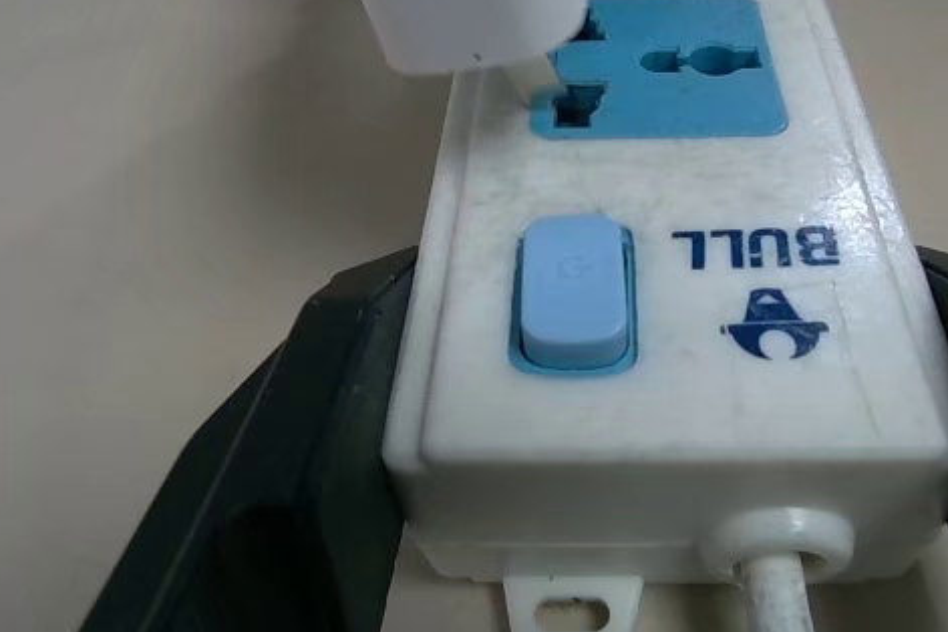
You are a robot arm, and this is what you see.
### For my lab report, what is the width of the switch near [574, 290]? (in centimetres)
~1.2 centimetres

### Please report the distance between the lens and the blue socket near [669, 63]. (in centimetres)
~11.5 centimetres

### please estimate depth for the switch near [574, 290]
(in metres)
~0.081 metres

